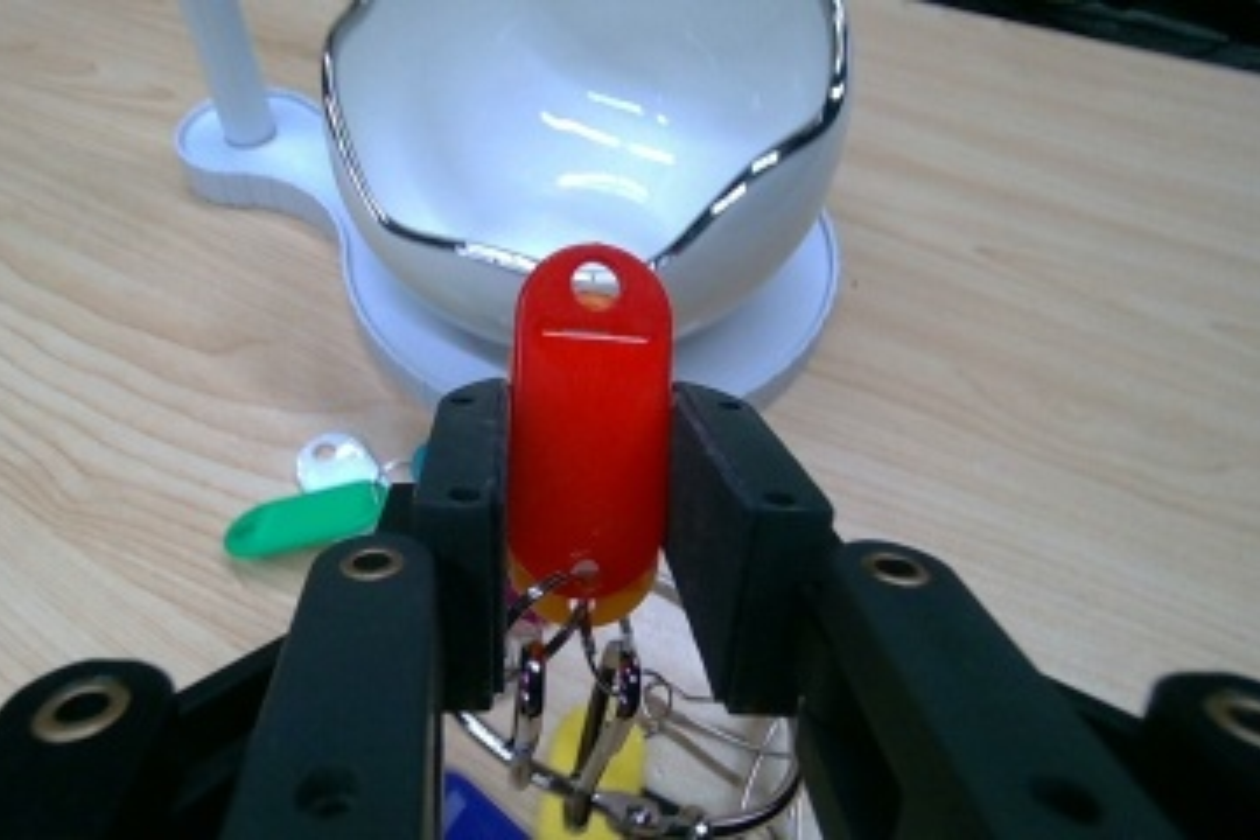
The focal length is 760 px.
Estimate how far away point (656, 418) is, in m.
0.11
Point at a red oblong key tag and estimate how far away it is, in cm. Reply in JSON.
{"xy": [593, 421], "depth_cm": 10.5}
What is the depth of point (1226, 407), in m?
0.23
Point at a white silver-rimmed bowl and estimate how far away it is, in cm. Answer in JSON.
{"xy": [593, 120], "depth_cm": 25.2}
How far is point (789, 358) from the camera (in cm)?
22.9
